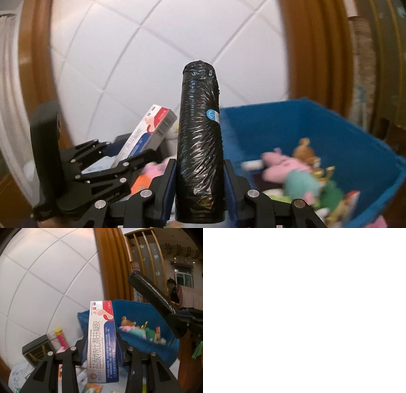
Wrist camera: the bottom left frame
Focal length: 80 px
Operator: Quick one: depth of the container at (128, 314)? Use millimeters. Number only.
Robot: 657
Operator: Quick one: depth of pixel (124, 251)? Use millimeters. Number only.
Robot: 797
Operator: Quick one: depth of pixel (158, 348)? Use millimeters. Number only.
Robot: 158
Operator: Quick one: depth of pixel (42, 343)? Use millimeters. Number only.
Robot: 418
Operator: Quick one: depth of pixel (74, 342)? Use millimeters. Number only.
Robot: 690
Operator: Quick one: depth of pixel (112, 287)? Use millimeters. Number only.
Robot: 809
